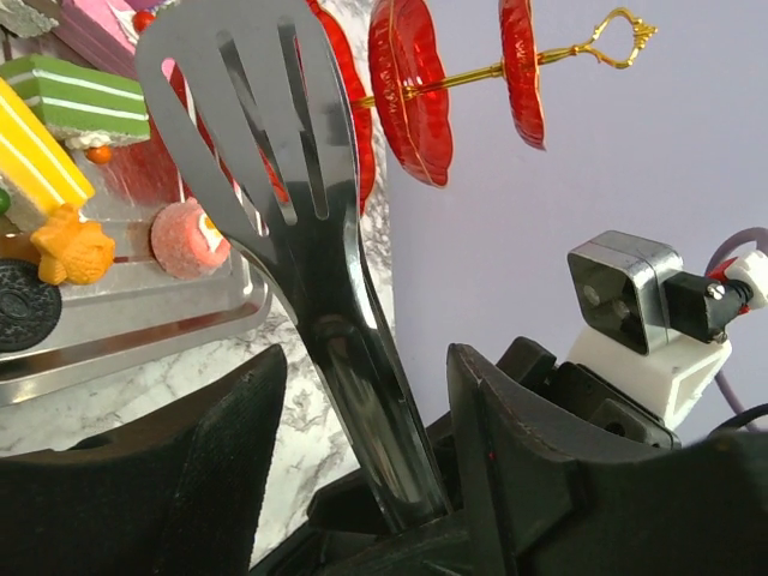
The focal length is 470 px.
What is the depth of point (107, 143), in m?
0.27
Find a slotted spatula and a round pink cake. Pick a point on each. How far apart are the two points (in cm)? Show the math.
Slotted spatula: at (255, 59), depth ~ 10.9 cm
Round pink cake: at (190, 251), depth ~ 31.7 cm
Gap in the image plane ~ 10.6 cm
Depth gap = 31.7 - 10.9 = 20.8 cm
Straight-line distance = sqrt(gap in the image plane**2 + depth gap**2) = sqrt(10.6**2 + 20.8**2) = 23.3 cm
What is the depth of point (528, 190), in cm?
69.9
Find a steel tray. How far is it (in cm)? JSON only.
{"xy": [139, 315], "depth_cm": 30.7}
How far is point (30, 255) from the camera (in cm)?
23.7
